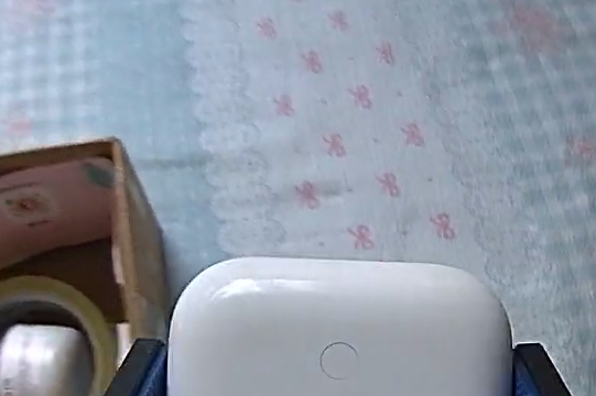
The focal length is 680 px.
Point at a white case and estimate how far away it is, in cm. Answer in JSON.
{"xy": [325, 366], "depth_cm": 10.5}
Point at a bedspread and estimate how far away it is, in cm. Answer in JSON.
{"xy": [368, 4], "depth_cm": 44.6}
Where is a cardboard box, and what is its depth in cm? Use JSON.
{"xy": [74, 208], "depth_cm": 33.0}
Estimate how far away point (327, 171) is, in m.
0.394
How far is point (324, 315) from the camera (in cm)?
10.8
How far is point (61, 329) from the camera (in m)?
0.305
